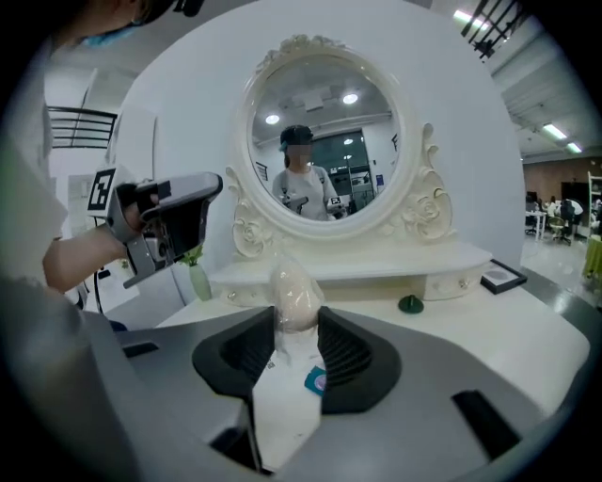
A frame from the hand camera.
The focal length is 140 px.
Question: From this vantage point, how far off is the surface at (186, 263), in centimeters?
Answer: Maybe 38.9 cm.

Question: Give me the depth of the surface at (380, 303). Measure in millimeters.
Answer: That's 286 mm.

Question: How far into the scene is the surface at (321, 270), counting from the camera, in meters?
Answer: About 0.316 m.

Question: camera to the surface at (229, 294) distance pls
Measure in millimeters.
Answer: I'd say 365 mm.

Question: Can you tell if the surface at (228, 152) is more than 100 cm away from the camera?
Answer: Nope.

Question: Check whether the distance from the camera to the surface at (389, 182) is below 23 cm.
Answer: Nope.

